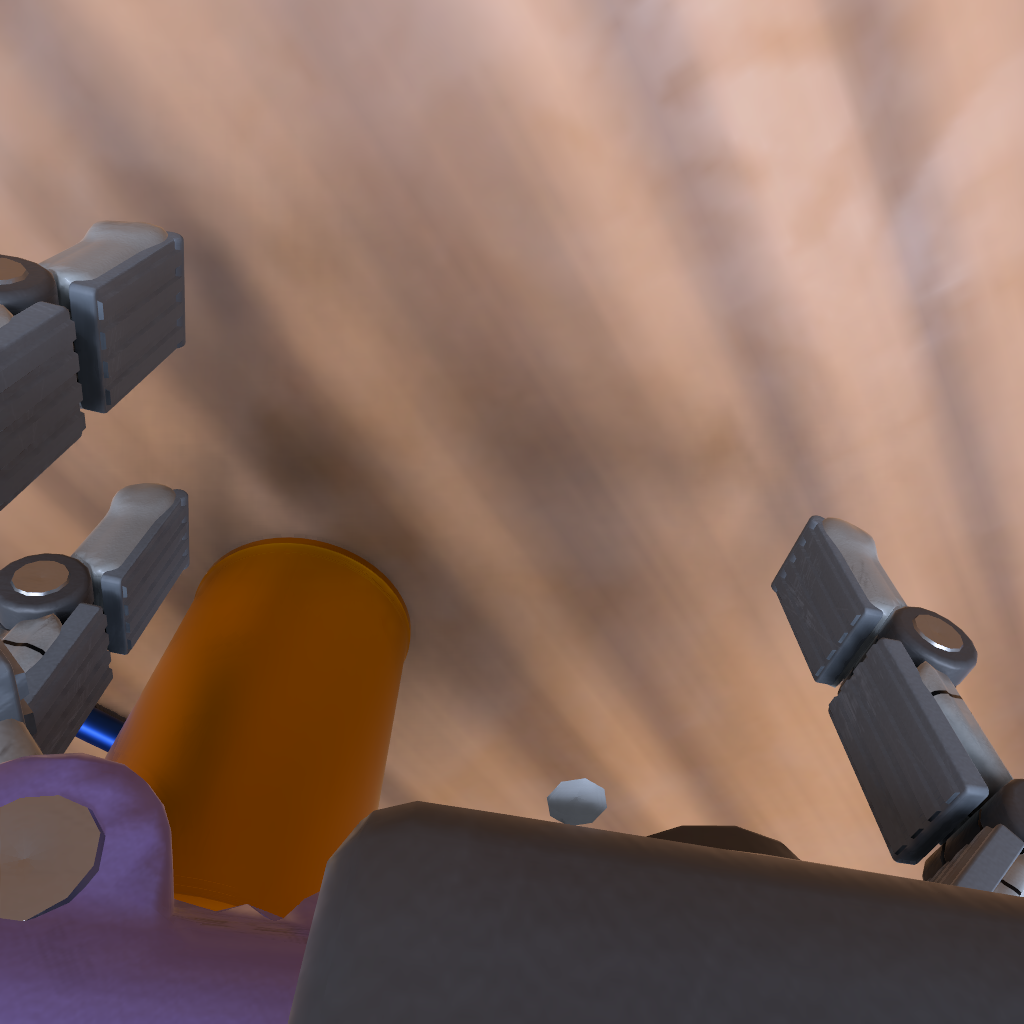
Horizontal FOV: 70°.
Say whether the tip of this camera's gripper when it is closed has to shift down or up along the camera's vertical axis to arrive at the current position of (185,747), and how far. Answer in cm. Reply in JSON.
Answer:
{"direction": "down", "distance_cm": 5.0}

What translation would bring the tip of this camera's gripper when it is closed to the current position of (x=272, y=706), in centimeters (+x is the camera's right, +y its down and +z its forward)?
(-4.7, 4.5, -0.3)

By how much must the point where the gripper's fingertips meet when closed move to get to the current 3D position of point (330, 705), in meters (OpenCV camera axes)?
(-0.038, 0.047, 0.006)

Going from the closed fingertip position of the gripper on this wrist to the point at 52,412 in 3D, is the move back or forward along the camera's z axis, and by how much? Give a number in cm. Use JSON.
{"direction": "back", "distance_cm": 5.8}

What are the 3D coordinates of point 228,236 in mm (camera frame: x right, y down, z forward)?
(-60, -58, 155)

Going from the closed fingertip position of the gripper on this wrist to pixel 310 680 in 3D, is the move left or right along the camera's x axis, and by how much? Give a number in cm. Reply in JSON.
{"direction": "left", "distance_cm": 4.2}

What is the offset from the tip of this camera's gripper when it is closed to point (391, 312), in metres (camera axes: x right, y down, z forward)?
(-0.025, -0.039, 0.010)

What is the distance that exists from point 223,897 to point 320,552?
0.301 ft

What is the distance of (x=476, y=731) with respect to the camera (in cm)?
23.9

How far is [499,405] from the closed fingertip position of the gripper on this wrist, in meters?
0.03

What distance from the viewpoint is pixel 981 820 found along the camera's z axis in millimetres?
104

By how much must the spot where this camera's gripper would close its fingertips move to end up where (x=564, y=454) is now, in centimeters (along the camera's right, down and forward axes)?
(1.5, -0.9, 2.9)

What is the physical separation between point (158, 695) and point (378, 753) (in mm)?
49

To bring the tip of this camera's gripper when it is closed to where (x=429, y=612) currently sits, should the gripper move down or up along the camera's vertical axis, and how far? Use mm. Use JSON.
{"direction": "down", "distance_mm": 34}

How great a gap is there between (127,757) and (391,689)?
62mm

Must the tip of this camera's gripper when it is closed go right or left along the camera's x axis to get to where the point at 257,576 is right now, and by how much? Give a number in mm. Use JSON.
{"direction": "left", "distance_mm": 62}

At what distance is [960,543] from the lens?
198mm

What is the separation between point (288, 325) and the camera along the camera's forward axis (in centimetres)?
16.6

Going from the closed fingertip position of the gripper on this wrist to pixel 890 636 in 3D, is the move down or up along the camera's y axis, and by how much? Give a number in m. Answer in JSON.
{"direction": "down", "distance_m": 0.027}

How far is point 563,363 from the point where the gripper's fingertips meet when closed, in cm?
3.6
